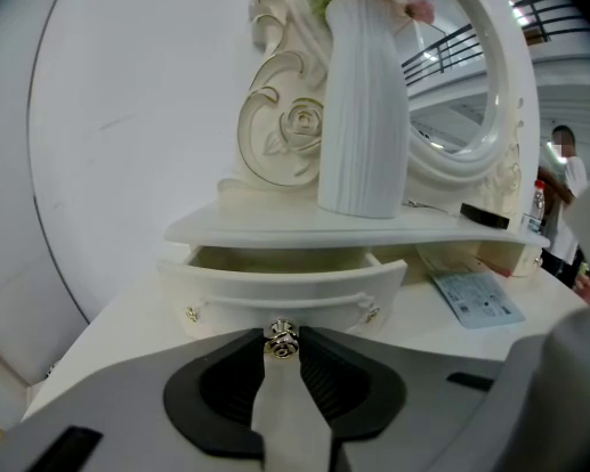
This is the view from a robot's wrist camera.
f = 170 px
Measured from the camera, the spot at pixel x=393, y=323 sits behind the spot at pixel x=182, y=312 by 39 millimeters.
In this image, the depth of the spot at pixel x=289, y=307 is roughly 96 millimeters.
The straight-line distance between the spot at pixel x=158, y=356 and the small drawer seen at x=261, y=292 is 65 millimeters.
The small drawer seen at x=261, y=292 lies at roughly 95 millimeters from the camera.
